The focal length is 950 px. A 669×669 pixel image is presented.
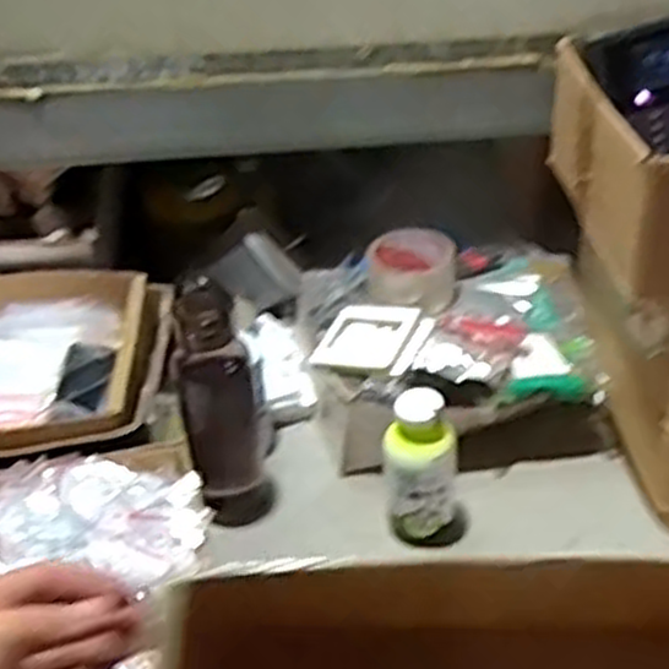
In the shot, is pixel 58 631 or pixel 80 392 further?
pixel 80 392

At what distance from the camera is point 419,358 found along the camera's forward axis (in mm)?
866

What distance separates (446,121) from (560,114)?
0.405 feet

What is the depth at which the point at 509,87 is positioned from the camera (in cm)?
89.6

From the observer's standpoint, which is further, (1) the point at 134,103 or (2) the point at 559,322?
(2) the point at 559,322

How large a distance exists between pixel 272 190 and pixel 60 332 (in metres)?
0.310

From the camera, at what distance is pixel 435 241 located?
94.8 cm

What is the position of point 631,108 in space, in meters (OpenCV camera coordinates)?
(0.259, -0.197, 0.799)

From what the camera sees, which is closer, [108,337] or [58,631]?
[58,631]

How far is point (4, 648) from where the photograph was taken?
0.442 meters

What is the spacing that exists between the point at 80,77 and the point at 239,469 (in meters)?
0.368

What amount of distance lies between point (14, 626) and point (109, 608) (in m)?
0.053

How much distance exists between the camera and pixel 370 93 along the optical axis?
0.872 metres

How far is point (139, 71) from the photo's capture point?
32.92 inches

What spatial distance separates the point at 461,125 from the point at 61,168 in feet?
1.268

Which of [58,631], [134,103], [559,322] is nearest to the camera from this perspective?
[58,631]

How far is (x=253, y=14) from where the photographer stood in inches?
37.88

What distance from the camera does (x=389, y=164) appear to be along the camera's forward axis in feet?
3.672

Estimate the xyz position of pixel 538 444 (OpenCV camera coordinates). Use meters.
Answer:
(0.197, 0.104, 0.910)

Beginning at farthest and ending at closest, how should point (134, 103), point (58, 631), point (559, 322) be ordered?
point (559, 322), point (134, 103), point (58, 631)

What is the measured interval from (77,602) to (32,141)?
1.673 feet

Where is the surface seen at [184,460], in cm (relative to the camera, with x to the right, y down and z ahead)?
(-12.2, 10.2, 80.5)

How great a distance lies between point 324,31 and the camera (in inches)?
40.27
